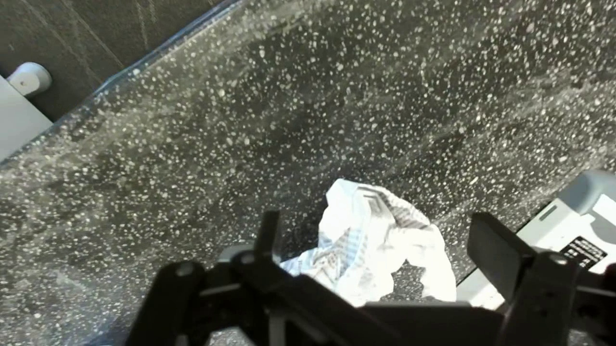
- depth of the white stapler at (577,230)
I need it in mm. Number only.
= 236
- Hey, which is nearer the camera, point (401,296) or point (404,123)?
= point (404,123)
- Can you tell how far point (504,71) is from the camera, in mm? Number only.
= 199
- Which lies at a shorter distance from the camera: point (476,326) or point (468,227)?
= point (476,326)
- How far back from the lens is point (212,122), in mm? Number only.
= 199
